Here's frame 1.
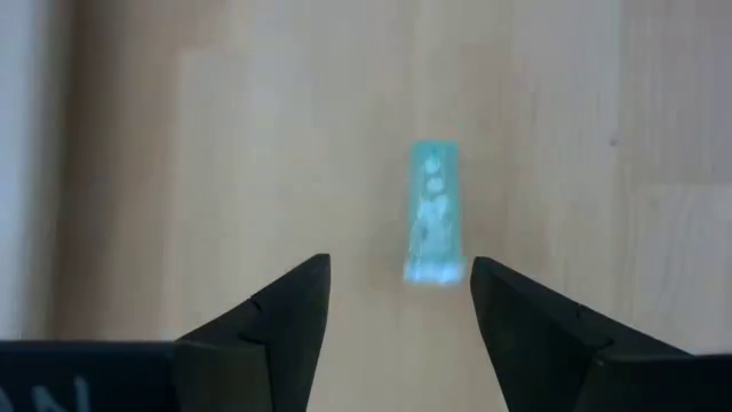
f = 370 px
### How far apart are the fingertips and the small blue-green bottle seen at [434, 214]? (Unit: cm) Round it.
~8 cm

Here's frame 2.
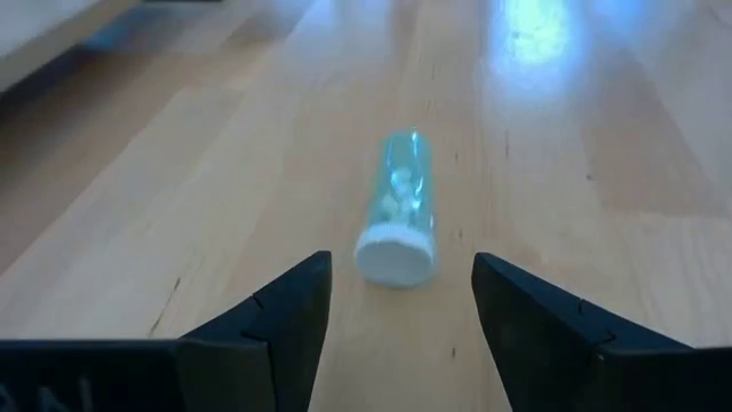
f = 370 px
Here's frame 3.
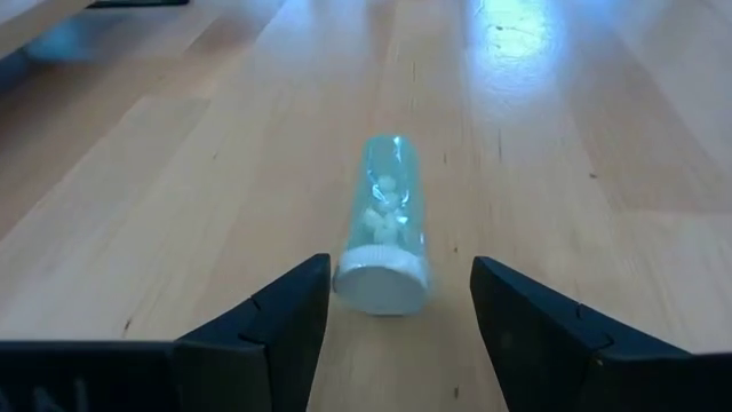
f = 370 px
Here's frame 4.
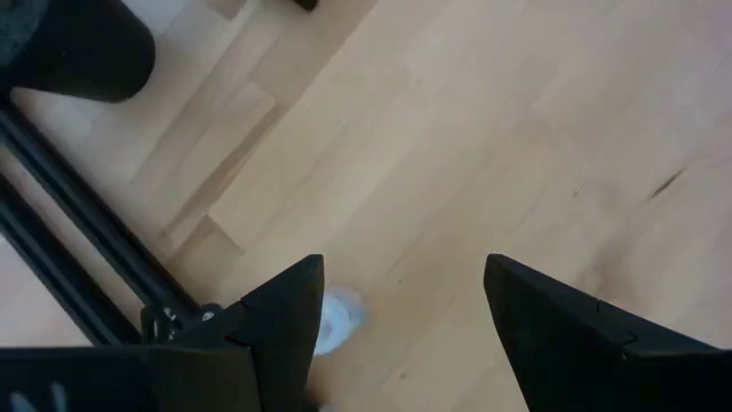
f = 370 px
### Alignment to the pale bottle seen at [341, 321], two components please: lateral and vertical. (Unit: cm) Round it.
Left by 3 cm; down by 8 cm

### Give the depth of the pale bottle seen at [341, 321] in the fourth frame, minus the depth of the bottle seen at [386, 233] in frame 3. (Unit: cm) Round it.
11 cm

